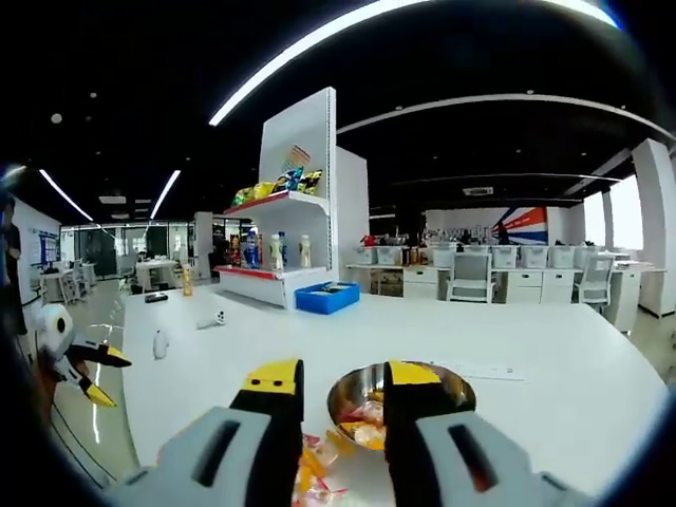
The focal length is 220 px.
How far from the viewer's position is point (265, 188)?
1.193 meters

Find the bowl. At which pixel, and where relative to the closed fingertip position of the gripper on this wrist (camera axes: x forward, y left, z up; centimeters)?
[353, 392], offset (16.9, 0.4, -15.8)

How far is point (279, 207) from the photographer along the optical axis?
1132 millimetres

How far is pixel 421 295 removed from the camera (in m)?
2.350

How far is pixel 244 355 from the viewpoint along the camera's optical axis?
1.689ft

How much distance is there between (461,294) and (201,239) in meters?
7.023

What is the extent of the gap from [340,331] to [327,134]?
3.536 feet

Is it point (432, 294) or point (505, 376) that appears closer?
point (505, 376)

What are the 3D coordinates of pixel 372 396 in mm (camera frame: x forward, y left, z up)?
(300, -38, -226)

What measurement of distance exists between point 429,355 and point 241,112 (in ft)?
10.602

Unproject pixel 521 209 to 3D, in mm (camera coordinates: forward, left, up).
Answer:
(5137, -5207, 1340)

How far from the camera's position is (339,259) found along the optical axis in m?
3.101

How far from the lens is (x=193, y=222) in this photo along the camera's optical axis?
574.6cm

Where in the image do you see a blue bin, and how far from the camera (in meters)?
(325, 297), 0.895 meters

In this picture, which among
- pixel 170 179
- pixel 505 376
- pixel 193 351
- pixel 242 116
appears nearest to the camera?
pixel 505 376

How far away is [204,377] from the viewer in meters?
0.376

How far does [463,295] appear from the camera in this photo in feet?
6.840

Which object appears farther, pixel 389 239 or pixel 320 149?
pixel 389 239

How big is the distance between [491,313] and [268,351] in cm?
82.6
